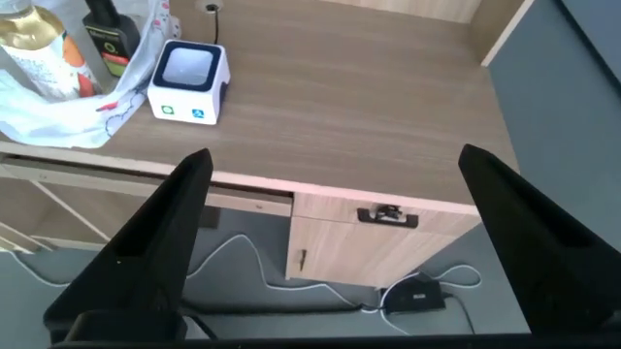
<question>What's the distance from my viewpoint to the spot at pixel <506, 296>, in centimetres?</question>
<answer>approximately 111.7 centimetres</answer>
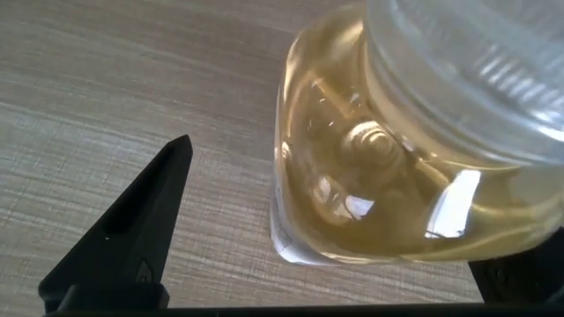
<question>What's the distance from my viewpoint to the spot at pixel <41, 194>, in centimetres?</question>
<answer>approximately 17.9 centimetres</answer>
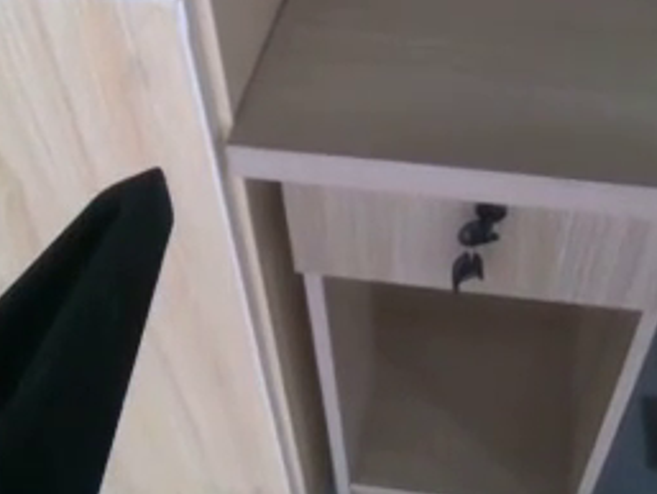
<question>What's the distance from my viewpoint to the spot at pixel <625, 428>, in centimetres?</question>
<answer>approximately 105.1 centimetres</answer>
